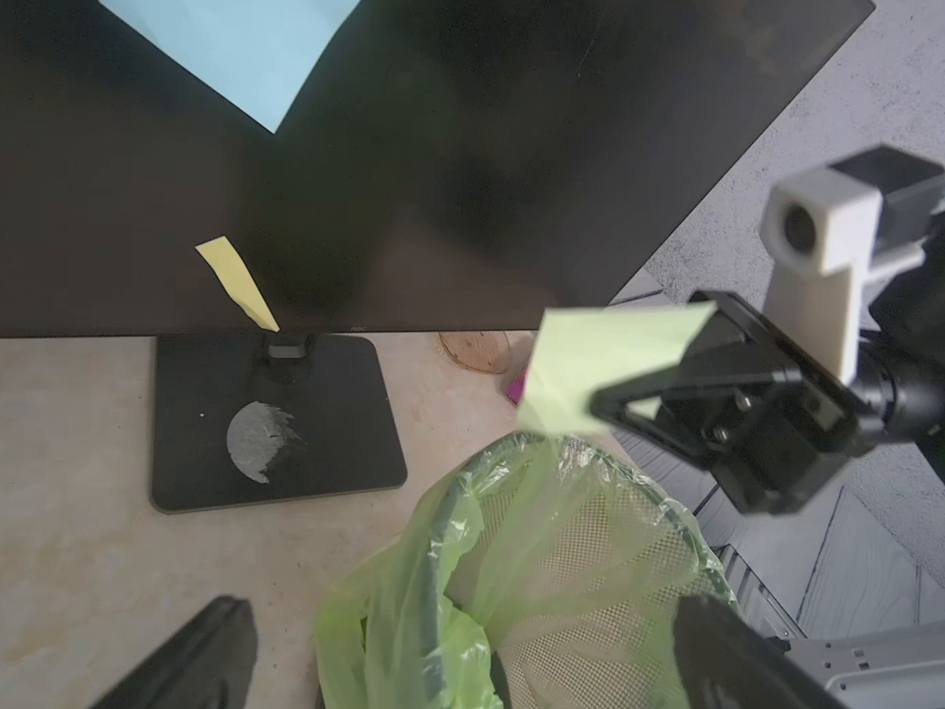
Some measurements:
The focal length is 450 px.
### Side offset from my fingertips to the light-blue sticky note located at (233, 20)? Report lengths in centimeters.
9.4 centimeters to the left

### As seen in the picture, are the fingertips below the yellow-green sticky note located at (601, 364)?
yes

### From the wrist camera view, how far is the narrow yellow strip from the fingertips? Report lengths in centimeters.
approx. 27.7 centimeters

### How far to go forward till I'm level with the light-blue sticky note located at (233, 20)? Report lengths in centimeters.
approx. 17.8 centimeters

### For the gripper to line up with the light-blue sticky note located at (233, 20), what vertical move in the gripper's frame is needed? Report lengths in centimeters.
11.7 centimeters up

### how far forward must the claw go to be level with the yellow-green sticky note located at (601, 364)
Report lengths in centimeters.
approx. 11.9 centimeters

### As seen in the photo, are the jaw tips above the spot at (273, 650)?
yes

